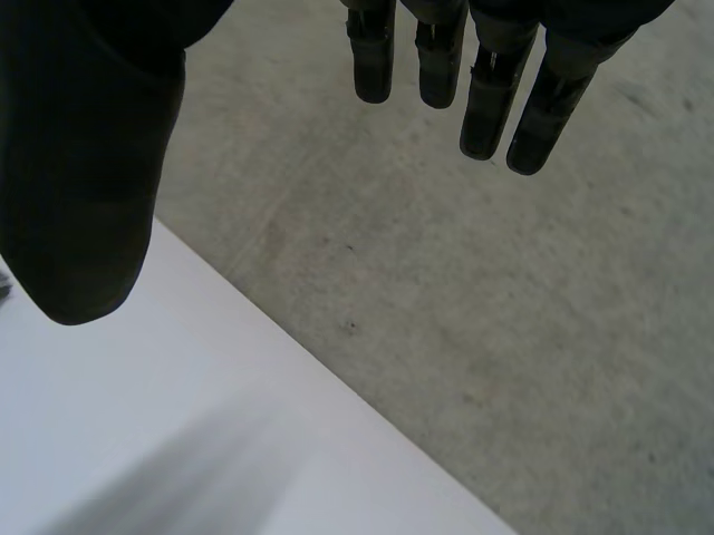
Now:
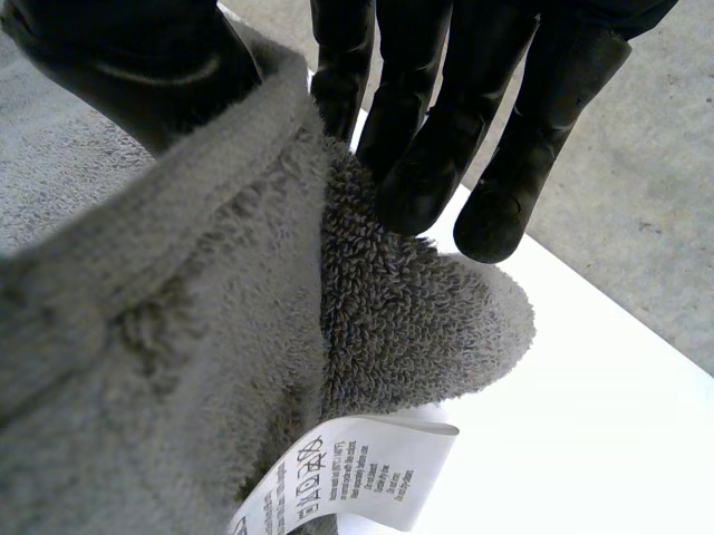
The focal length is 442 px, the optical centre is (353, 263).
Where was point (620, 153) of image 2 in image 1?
[445, 331]
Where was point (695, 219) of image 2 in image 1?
[507, 394]
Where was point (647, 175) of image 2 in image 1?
[467, 353]
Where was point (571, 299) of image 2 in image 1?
[406, 480]
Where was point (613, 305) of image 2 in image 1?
[445, 477]
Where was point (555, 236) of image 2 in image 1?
[391, 405]
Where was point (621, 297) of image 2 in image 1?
[452, 466]
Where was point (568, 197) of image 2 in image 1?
[402, 368]
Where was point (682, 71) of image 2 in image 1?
[488, 268]
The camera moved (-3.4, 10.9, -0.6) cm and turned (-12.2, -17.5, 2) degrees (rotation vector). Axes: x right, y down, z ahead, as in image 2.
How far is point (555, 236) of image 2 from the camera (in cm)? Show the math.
Same point in image 1: (391, 405)
Lens distortion: small
With the camera's turn undone = (391, 405) rotated by (12.2, 17.5, -2) degrees = (534, 309)
Parallax in y = 309 - 236 = 73 px
Pixels from centre = 309 - 263 = 46 px
Depth = (focal length * move down - pixels from centre * move ahead) / parallax = (442 * 10.9 - 46 * (-0.6)) / 73 = (4817.8 - (-27.6)) / 73 = 4845.4 / 73 = 66.4 cm
